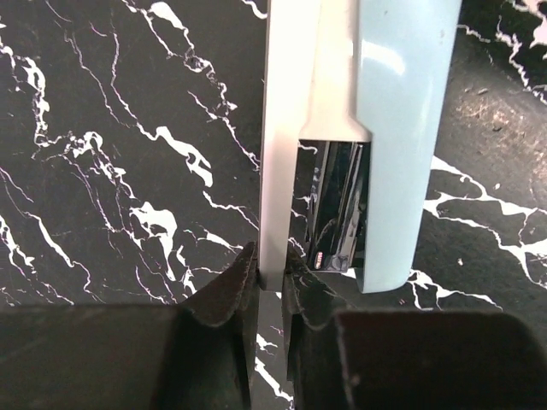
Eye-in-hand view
The camera is separated from point 291,395 by 0.209 metres.
Comparing point 238,393 with point 166,54, the object at greater depth is point 166,54.
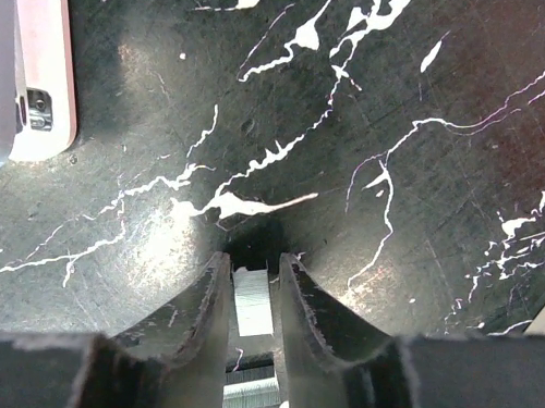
The camera is separated from point 446,50 by 0.135 metres.
Comparing point 126,225 with point 205,298, the object at greater depth is point 126,225.
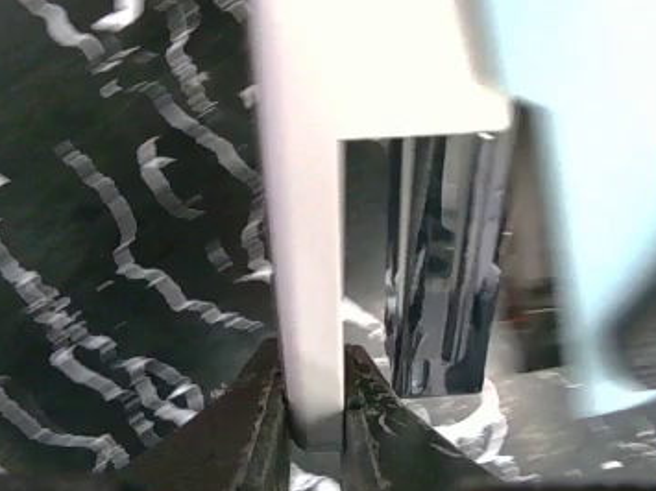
The camera is separated from point 566,93 by 0.078 metres.
Comparing point 647,327 with point 182,157, the object at greater depth is point 182,157.
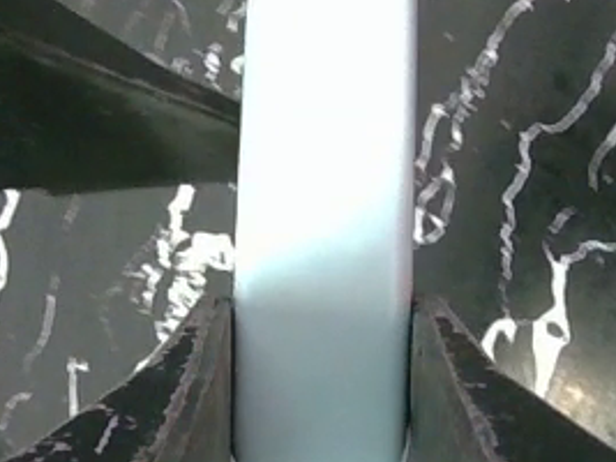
The camera is separated from point 95,40 by 0.184 metres.
Comparing point 38,61 with point 444,319, the object at greater depth is point 38,61.
